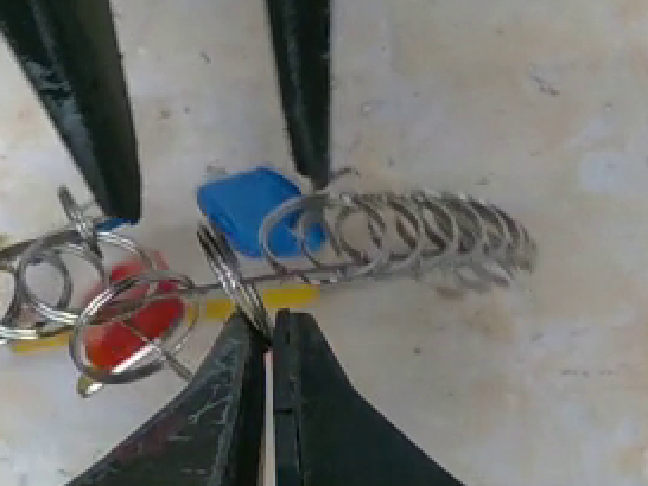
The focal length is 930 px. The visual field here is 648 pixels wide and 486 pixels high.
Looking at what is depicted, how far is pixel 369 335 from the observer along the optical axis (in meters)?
0.270

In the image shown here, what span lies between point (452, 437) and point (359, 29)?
121mm

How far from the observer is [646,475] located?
28.2cm

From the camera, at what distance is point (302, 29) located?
0.116 metres

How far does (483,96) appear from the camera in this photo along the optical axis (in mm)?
271

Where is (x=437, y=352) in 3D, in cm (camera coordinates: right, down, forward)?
(3.3, 3.1, 27.3)

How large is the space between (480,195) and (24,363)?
0.138 m

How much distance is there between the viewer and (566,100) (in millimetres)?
274

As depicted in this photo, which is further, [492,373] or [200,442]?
[492,373]

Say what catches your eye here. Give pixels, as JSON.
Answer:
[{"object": "keyring", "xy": [423, 238]}]

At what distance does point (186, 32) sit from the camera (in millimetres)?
259

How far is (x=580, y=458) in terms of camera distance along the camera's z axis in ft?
0.917

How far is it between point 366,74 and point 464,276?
0.213 feet

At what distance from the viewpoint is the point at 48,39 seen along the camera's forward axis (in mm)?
113

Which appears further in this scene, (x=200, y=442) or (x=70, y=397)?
(x=70, y=397)

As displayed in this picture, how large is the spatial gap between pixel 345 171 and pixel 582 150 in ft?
0.233

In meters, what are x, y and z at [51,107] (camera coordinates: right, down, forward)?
(-0.036, -0.018, 0.122)
